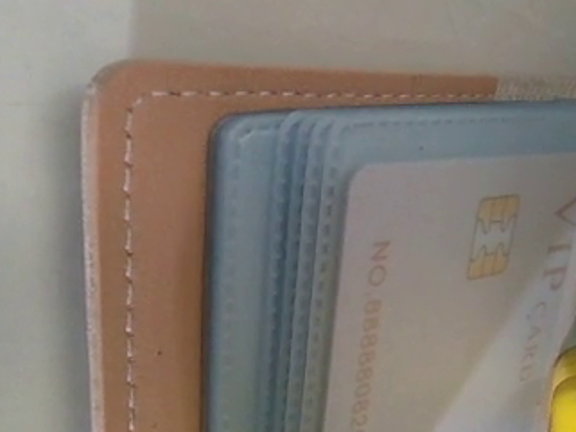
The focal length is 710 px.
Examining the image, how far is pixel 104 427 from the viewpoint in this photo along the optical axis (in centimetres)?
7.5

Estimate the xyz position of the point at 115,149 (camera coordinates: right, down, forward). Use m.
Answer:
(-0.016, -0.006, 0.068)

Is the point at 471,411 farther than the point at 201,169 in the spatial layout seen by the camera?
Yes

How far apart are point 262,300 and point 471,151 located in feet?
0.11

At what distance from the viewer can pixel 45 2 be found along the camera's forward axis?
0.07 metres

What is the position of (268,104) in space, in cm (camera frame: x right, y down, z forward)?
(-0.2, -1.2, 7.9)

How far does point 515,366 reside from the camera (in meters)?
0.11

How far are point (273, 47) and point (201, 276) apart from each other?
0.03m

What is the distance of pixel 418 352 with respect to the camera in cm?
9.4

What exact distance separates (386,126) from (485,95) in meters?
0.03

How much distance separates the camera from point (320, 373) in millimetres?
84

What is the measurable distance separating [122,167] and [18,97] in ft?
0.04

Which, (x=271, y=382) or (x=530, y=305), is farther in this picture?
(x=530, y=305)

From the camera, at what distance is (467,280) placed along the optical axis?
9.7 cm

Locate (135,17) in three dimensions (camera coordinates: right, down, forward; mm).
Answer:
(-15, -19, 71)

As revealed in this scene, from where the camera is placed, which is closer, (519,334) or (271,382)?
(271,382)

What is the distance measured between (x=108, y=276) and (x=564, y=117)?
6.9 centimetres

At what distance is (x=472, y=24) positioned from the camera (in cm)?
9.9

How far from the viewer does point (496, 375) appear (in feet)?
0.35

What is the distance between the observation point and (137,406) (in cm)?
7.6
